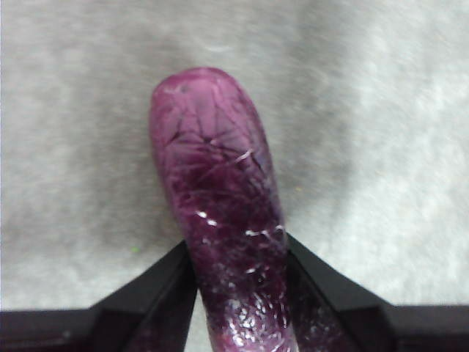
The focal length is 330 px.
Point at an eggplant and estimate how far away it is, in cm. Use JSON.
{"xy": [212, 158], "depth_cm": 9.4}
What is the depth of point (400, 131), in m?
0.16
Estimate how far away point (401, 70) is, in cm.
15.4
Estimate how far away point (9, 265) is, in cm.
12.0
